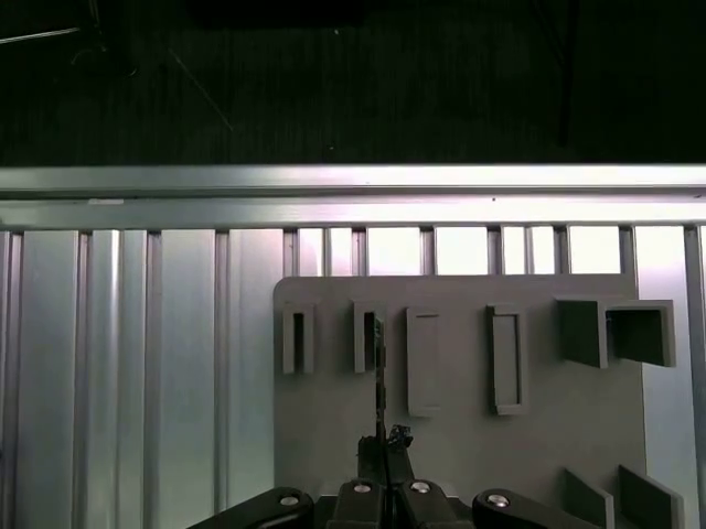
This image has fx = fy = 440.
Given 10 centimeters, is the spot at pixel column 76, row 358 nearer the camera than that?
no
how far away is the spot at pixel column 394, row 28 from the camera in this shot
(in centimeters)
107 centimeters.
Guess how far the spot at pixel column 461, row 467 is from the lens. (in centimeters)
The camera is 24 centimeters from the spot at pixel column 461, row 467.
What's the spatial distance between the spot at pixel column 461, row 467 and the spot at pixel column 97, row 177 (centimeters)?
Best guess: 26 centimeters.
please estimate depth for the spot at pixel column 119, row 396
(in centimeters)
That's 24 centimeters.
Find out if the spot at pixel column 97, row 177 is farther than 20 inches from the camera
no
